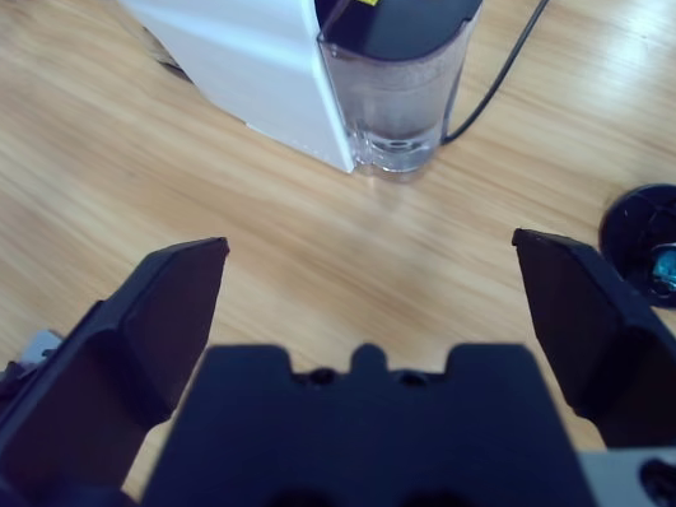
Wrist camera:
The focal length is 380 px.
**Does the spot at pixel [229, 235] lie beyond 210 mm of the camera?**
yes

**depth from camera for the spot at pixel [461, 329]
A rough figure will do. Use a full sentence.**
From the look of it, the spot at pixel [461, 329] is 320 mm from the camera.

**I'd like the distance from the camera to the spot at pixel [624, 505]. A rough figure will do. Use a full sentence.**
The z-distance from the camera to the spot at pixel [624, 505] is 40 mm.

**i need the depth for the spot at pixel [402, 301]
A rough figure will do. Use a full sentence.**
From the lens, the spot at pixel [402, 301] is about 334 mm away.

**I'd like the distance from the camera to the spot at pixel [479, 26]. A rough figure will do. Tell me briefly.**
The depth of the spot at pixel [479, 26] is 381 mm.

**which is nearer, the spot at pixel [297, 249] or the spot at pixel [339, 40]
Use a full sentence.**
Measured from the camera, the closer of the spot at pixel [297, 249] and the spot at pixel [339, 40] is the spot at pixel [339, 40].

